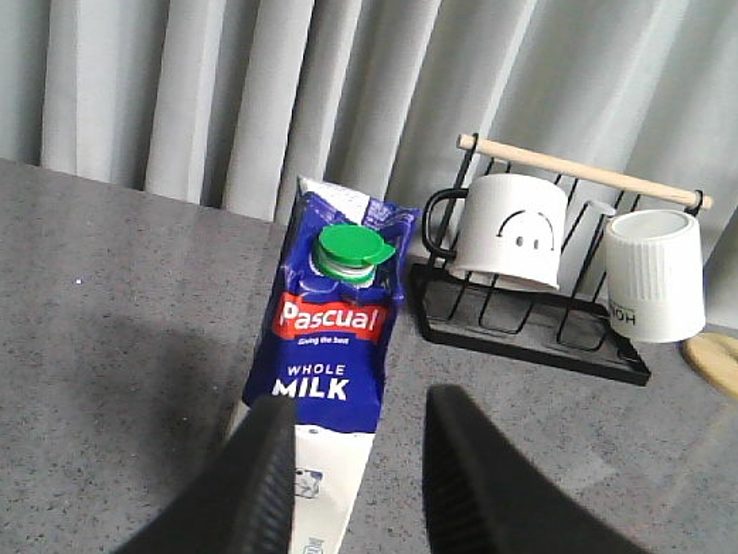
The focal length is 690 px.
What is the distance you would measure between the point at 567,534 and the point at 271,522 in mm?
38

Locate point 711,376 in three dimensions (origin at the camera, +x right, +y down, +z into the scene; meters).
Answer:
(0.355, 0.103, 0.723)

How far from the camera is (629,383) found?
676 mm

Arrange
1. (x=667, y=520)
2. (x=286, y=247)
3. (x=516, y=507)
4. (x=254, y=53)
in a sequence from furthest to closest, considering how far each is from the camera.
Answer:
(x=254, y=53)
(x=667, y=520)
(x=286, y=247)
(x=516, y=507)

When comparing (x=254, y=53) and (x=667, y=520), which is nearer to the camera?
(x=667, y=520)

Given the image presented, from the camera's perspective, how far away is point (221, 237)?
2.310 ft

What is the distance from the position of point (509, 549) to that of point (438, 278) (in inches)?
26.69

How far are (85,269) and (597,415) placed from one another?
456 millimetres

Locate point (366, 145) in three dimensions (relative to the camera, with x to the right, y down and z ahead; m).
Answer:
(-0.003, -0.143, 0.748)

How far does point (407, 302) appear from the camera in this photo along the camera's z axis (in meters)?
0.69

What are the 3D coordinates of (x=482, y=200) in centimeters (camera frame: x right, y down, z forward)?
(9.7, -6.5, 59.0)

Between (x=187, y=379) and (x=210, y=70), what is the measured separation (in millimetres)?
341

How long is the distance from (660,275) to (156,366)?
1.369ft

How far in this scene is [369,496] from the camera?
0.46 metres

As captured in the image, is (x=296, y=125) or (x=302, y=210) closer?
(x=302, y=210)

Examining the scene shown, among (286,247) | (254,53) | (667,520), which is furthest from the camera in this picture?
(254,53)

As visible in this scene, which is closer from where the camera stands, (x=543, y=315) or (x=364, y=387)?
(x=364, y=387)

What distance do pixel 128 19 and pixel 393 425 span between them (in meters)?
0.47

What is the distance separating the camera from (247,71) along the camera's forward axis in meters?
0.71

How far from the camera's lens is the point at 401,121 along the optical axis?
0.74m

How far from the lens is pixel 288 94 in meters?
0.71

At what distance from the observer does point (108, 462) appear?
16.57 inches

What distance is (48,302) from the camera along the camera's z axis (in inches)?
21.12
